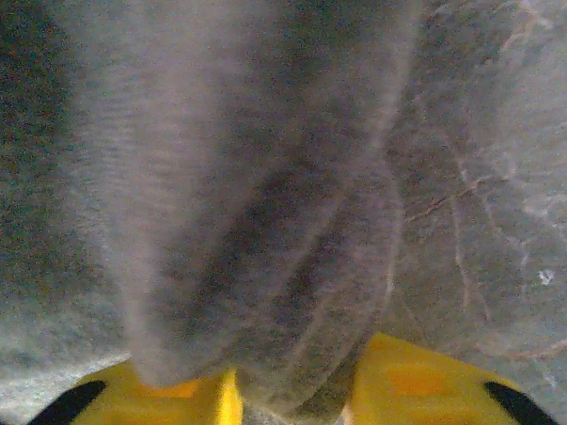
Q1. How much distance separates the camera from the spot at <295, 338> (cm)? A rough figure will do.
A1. 9 centimetres.

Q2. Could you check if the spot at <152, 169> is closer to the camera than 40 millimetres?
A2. Nope.

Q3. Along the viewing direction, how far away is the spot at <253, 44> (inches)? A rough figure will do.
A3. 3 inches.

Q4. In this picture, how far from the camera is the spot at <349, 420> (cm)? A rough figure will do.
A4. 8 centimetres.

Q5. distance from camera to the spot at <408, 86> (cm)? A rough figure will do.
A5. 7 centimetres.

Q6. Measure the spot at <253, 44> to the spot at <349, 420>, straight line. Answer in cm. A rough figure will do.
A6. 8 centimetres.

